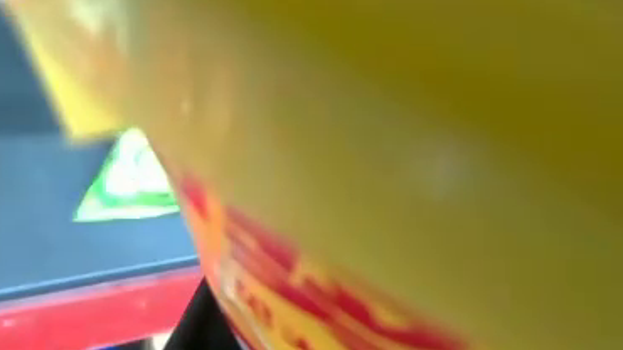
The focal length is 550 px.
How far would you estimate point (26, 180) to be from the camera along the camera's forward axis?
37.4 centimetres

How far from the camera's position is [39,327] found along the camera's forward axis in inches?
12.63

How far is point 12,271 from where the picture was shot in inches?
12.95

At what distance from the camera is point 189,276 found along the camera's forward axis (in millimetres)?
363

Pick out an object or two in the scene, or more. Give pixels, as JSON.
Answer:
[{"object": "yellow package", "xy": [492, 162]}]

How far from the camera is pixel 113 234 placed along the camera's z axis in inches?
14.39

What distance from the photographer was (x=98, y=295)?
0.34 metres

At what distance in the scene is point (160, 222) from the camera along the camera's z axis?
0.38 meters
